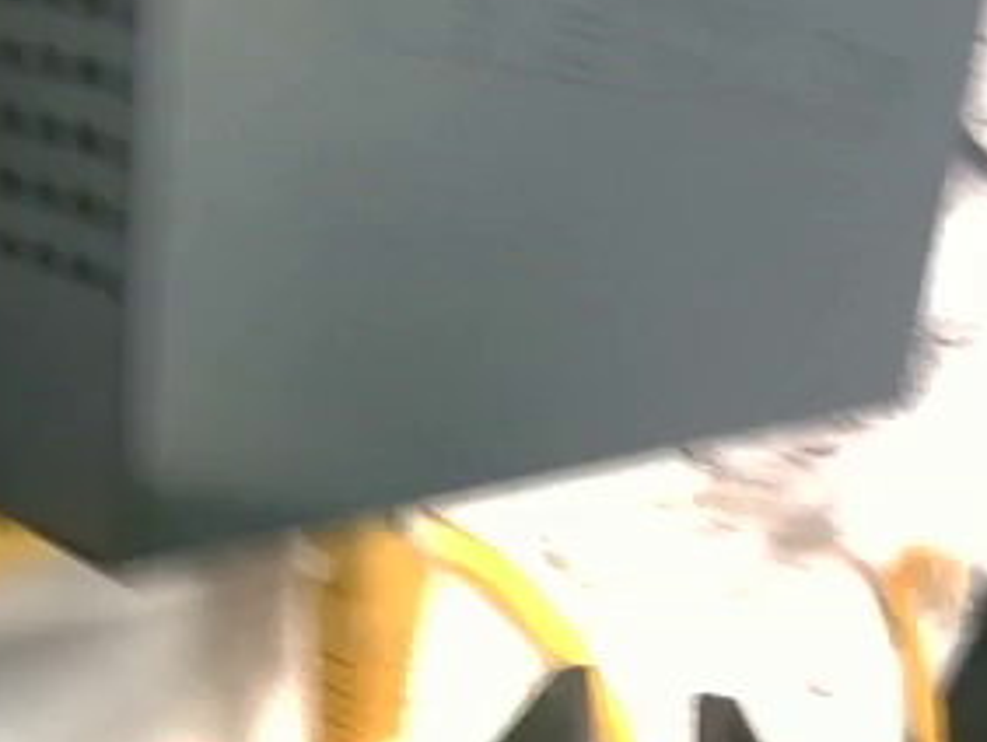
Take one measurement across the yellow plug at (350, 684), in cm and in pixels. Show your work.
Physical size: about 1.1 cm
Endpoints: (310, 683), (408, 687)
Size in the image = sqrt((408 - 310)^2 + (687 - 683)^2) = 98 px
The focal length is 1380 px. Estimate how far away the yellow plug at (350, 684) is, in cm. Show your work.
Distance from the camera = focal length * physical size / size in the image = 1380 * 1.1 / 98 = 15.5 cm
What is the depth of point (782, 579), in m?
0.279
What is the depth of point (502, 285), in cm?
13.9
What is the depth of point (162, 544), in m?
0.113
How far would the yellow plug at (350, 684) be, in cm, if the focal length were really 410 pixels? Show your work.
Distance from the camera = focal length * physical size / size in the image = 410 * 1.1 / 98 = 4.6 cm
